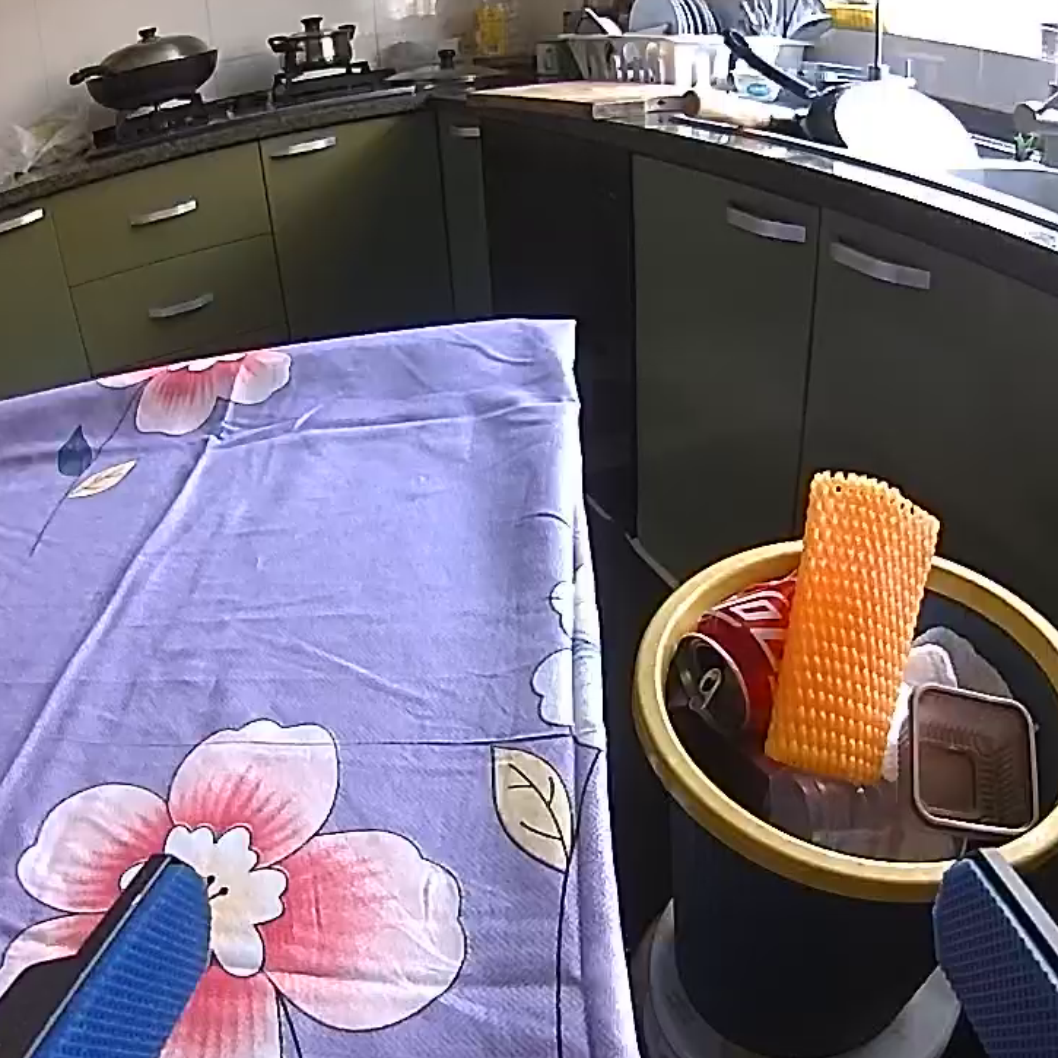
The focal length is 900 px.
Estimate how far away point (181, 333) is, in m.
1.807
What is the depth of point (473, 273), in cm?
187.6
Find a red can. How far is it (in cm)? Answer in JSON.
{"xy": [727, 663], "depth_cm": 41.7}
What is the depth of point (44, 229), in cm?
154.1
